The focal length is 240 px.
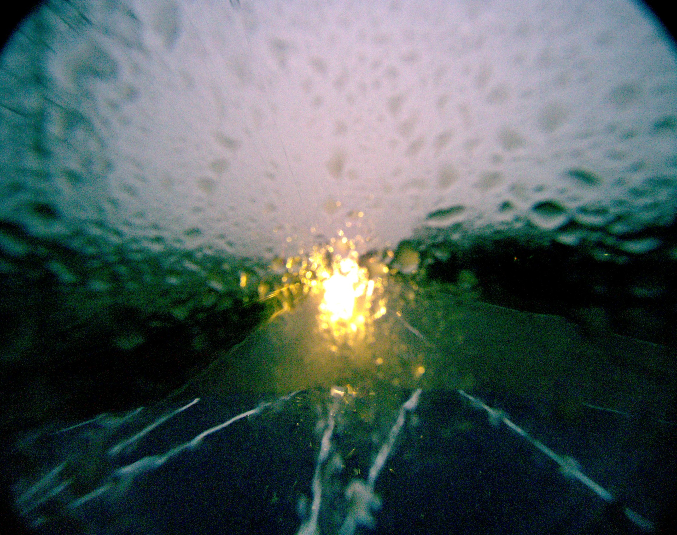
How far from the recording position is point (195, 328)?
486 centimetres

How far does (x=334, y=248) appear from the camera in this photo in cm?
7682

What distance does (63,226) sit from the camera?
10789mm

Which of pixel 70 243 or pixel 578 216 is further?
pixel 578 216

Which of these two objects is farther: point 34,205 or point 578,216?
point 578,216

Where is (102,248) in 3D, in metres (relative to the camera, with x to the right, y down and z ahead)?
(-10.57, -0.96, 10.60)

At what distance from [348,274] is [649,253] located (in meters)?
19.1

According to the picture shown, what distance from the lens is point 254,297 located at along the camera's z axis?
28.3 ft

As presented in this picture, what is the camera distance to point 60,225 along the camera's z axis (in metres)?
10.7

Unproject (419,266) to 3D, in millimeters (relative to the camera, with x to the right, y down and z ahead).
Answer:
(10040, -523, 30053)

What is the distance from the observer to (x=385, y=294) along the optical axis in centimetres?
1416

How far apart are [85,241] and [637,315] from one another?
22244 mm

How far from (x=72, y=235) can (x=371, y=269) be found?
71043 mm

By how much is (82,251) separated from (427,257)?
3082cm

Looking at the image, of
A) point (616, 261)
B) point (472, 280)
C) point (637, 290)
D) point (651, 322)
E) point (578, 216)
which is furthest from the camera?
point (472, 280)

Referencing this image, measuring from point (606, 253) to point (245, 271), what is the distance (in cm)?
1505

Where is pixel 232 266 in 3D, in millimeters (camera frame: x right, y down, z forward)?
(-3236, -98, 7149)

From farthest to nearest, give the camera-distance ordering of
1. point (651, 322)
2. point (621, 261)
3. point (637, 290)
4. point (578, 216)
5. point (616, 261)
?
point (578, 216) → point (616, 261) → point (621, 261) → point (637, 290) → point (651, 322)

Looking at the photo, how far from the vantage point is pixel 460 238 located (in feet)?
89.5

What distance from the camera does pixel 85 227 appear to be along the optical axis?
34.9 ft

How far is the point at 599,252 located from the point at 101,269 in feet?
72.7

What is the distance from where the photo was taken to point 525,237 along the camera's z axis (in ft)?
46.3
